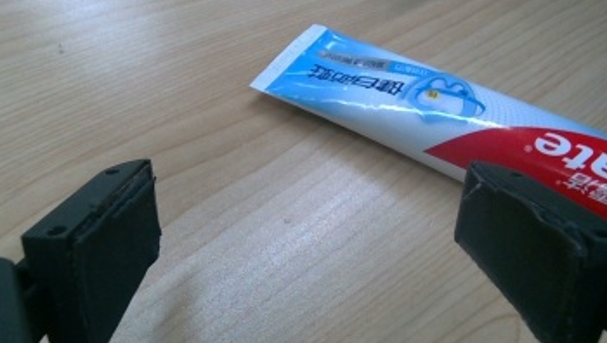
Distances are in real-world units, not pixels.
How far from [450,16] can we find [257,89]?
138 mm

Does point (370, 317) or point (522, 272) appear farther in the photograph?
point (370, 317)

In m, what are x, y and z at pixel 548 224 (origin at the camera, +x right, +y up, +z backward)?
(0.045, -0.010, -0.071)

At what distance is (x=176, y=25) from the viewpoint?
0.646 feet

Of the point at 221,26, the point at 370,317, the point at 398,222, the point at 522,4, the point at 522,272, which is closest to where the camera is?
the point at 522,272

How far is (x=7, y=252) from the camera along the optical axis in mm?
122

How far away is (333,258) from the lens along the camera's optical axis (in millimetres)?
136

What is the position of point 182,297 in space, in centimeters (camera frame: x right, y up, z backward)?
(-4.0, -4.2, -12.2)

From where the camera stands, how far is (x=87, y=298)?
2.56 inches

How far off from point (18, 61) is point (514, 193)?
0.676 feet

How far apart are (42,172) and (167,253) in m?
0.061

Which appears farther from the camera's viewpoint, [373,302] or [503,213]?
[373,302]

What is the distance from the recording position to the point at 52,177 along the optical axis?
139 mm

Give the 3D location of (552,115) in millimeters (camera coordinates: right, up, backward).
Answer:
(94, 21, -147)

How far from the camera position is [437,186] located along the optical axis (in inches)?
6.31

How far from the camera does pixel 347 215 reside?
0.482ft

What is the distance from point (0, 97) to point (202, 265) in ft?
0.391

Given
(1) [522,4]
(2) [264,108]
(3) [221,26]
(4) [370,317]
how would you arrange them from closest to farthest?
(4) [370,317] → (2) [264,108] → (3) [221,26] → (1) [522,4]

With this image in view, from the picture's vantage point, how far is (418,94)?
152 millimetres

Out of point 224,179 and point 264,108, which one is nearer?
point 224,179

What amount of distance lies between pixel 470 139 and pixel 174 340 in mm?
125

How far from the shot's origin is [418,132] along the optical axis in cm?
14.8

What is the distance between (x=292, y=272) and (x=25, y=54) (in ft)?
0.532
